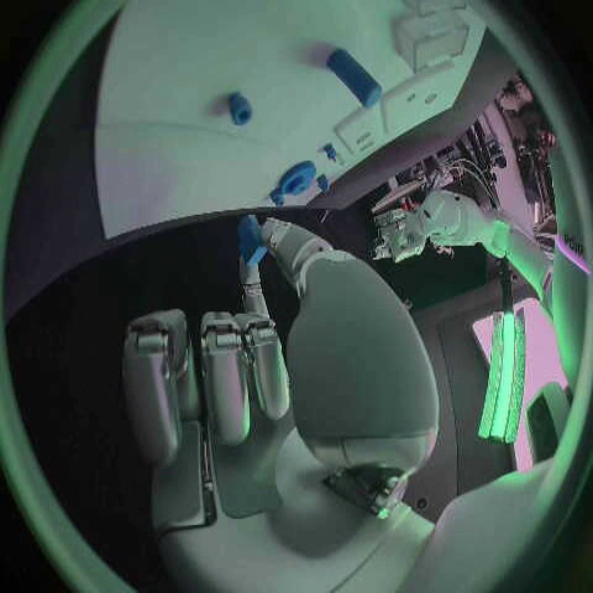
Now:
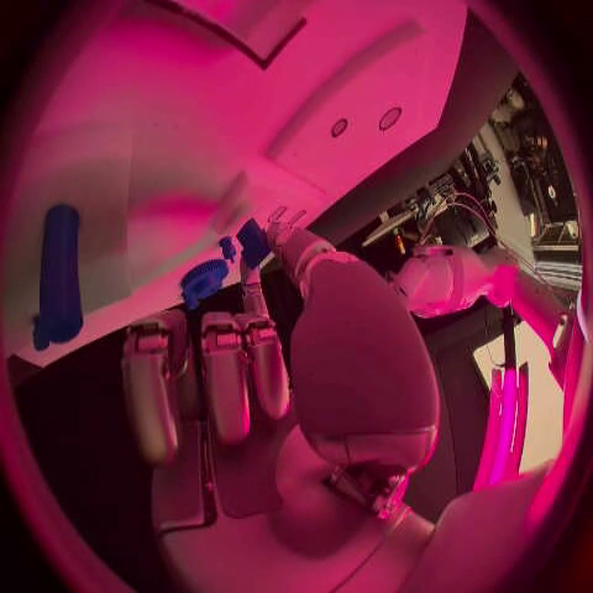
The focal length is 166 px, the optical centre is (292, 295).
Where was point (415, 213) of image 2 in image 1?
[423, 183]
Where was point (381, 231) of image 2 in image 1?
[389, 199]
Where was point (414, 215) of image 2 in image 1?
[421, 186]
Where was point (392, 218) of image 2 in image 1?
[400, 186]
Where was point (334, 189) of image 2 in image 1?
[389, 134]
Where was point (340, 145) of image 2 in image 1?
[406, 106]
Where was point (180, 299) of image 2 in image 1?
[263, 200]
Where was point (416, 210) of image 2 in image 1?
[424, 181]
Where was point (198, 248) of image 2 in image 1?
[316, 143]
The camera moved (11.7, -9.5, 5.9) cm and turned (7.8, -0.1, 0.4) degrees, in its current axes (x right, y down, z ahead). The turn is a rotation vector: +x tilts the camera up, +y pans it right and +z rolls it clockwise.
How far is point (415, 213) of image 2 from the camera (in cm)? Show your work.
Same point in image 1: (423, 183)
Lens distortion: too large to triangulate
Estimated depth ~ 116.7 cm
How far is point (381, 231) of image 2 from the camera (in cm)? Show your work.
Same point in image 1: (389, 199)
Lens distortion: too large to triangulate
Estimated depth ~ 138.7 cm
